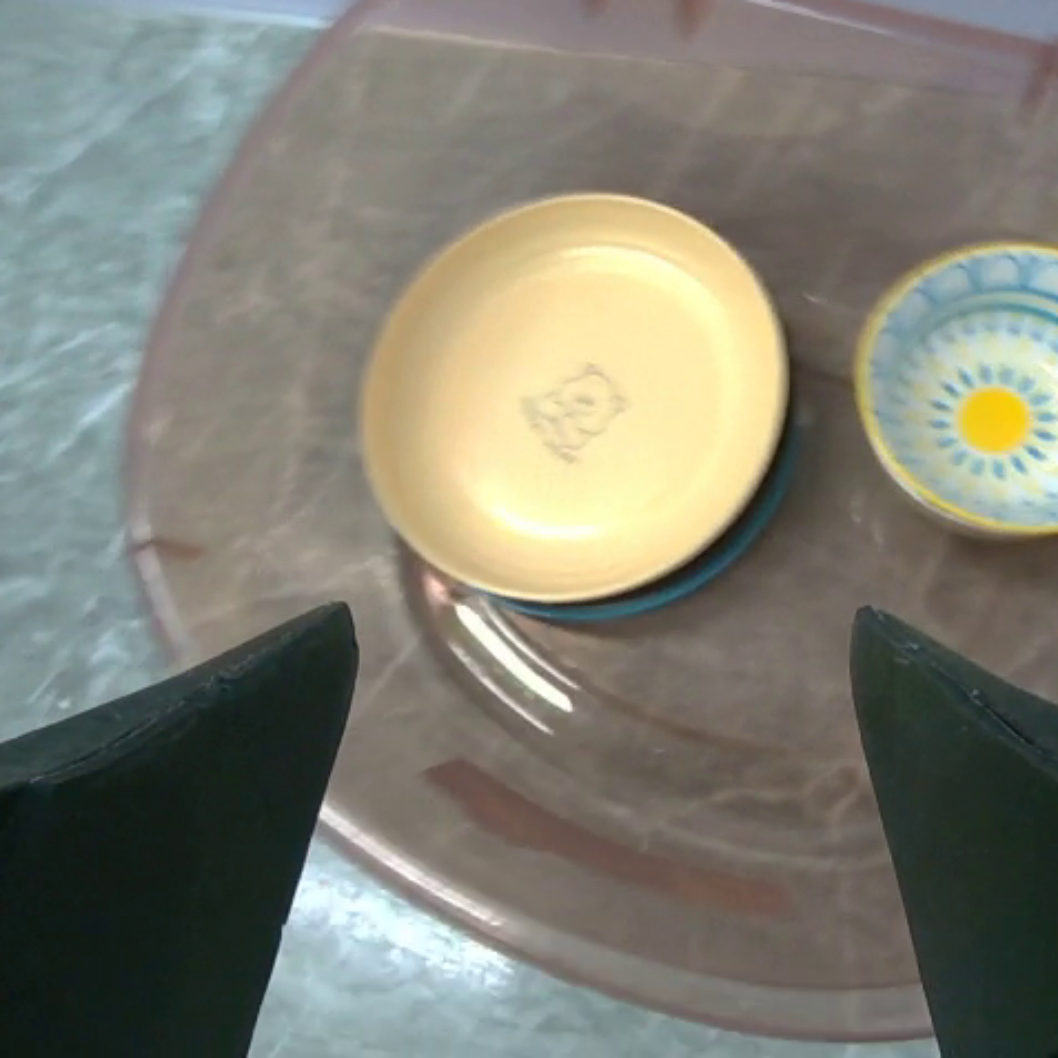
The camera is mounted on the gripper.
<question>Would panning the wrist camera slightly right bring the sun-patterned bowl at <1019, 375> nearer the image centre?</question>
<answer>yes</answer>
<question>The sun-patterned bowl at <1019, 375> would fall on which page of a book spread, left or right, if the image is printed as-is?</question>
<answer>right</answer>
